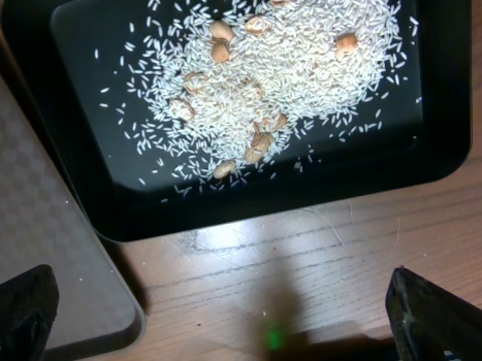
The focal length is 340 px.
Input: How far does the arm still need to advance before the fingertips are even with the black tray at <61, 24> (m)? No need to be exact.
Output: Approx. 0.19 m.
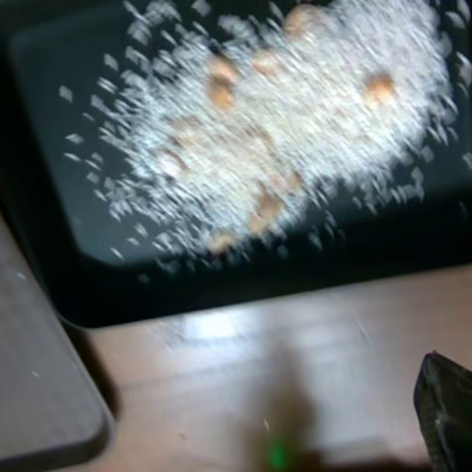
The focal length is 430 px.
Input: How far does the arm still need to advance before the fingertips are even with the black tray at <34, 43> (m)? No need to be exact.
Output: Approx. 0.19 m.
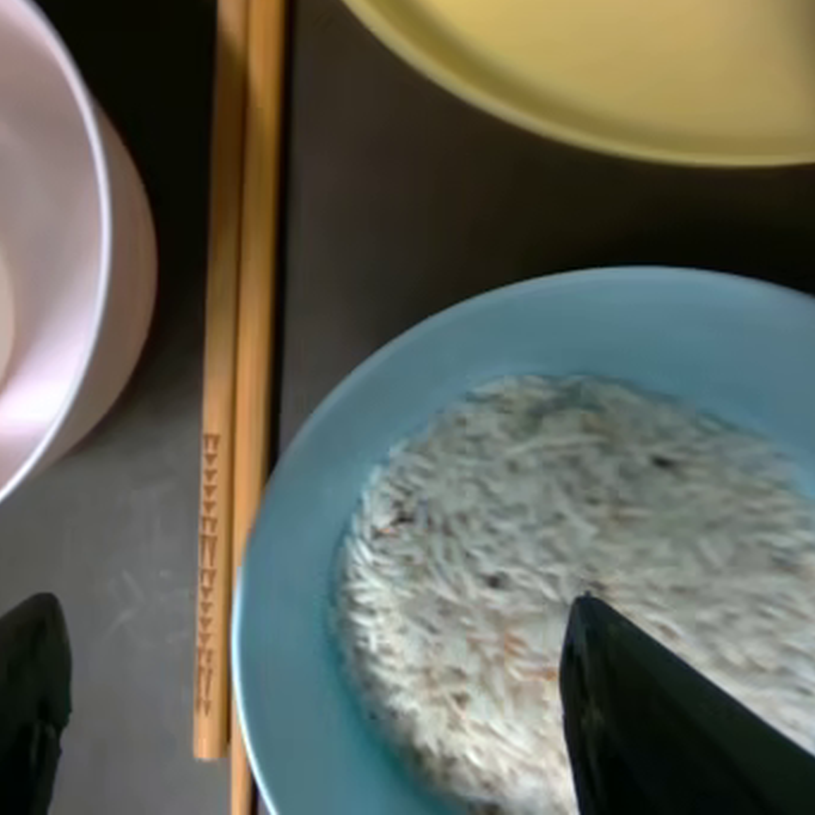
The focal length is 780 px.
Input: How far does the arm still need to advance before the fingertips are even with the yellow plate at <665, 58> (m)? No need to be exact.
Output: Approx. 0.09 m.
